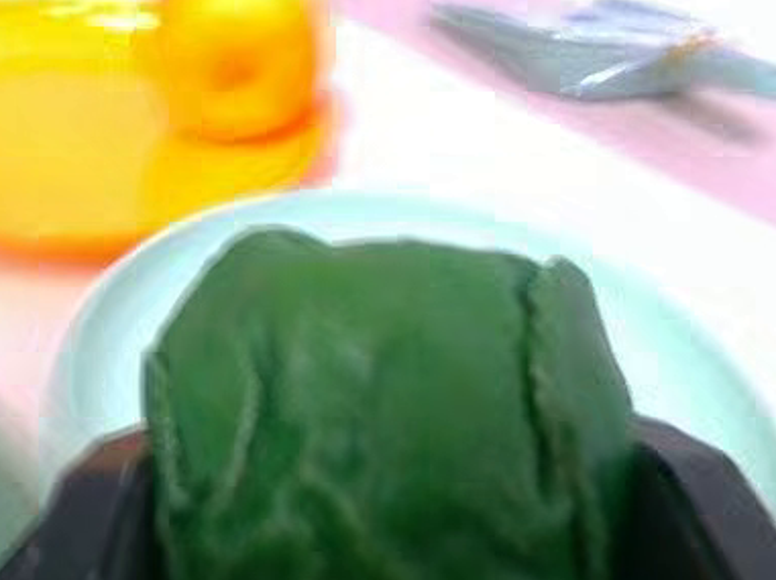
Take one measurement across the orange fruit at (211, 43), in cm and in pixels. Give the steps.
Physical span ≈ 7.2 cm
Endpoints: (147, 43), (324, 43)
Span in the image = 324 - 147 = 177 px
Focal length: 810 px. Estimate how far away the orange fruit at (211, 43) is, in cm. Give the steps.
Distance from the camera = focal length × physical span / span in the image = 810 × 7.2 / 177 = 32.9 cm
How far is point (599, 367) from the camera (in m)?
0.080
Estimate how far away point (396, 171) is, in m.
0.335
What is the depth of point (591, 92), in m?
0.431
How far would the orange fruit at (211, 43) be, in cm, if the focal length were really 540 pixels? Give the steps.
Distance from the camera = focal length × physical span / span in the image = 540 × 7.2 / 177 = 22.0 cm
